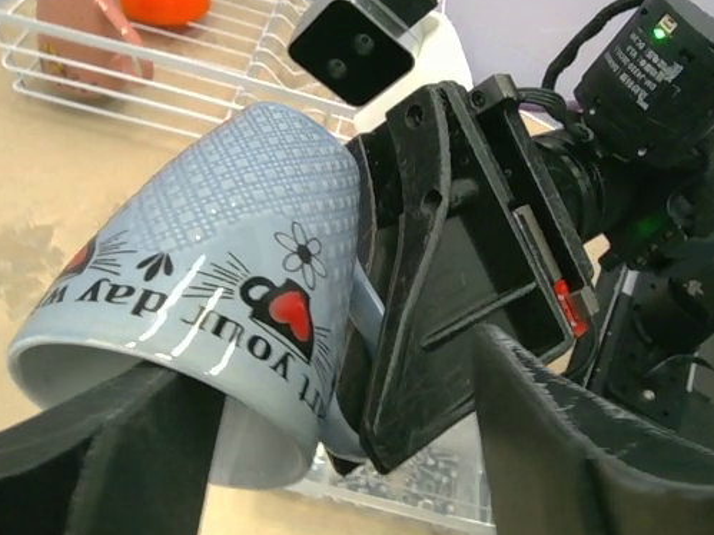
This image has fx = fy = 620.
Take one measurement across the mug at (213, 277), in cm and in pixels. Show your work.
Physical span ≈ 6.0 cm
Endpoints: (102, 228), (346, 336)
Span in the image = √((346 - 102)² + (336 - 228)²) = 267 px
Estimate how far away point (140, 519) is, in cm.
9.4
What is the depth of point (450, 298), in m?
0.20
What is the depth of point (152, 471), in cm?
9.8
